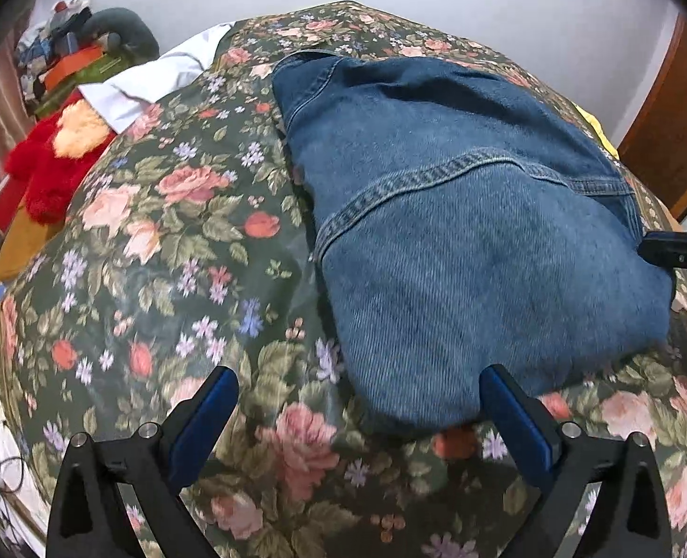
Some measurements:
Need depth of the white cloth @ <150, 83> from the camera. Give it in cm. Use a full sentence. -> The distance from the camera to the white cloth @ <150, 83> comes out to 32.7 cm.
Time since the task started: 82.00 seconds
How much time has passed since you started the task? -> 82.00 seconds
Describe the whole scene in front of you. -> A folded piece of blue denim clothing lies on a dark surface covered in a pattern of pink, red and purple flowers. Dark gripper fingers reach in from the bottom, and another dark piece shows at the right edge. In the top left background there are a fluffy red and tan item, some white fabric and a pile of other things.
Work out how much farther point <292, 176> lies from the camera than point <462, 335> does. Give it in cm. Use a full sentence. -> Seen from the camera, point <292, 176> lies further off than point <462, 335> by about 14.9 cm.
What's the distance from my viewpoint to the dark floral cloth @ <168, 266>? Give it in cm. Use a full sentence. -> The estimated depth of the dark floral cloth @ <168, 266> from the camera is 17.2 cm.
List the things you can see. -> folded blue denim garment, dark floral cloth, white cloth, fluffy red and tan item, gripper fingers
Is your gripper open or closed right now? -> My gripper is open, with its two fingers spread apart.
